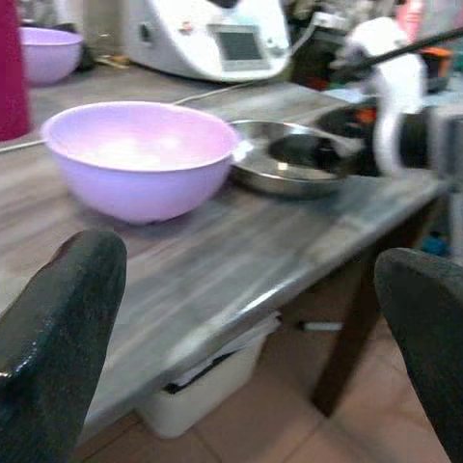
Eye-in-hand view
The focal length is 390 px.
- width of the bowl at column 140, row 155 (m)? No need to be exact. Digits only.
= 0.12
- If I'm looking through this camera, how far away is the bowl at column 140, row 155 (m)? No need to be exact. Digits only.
= 0.35
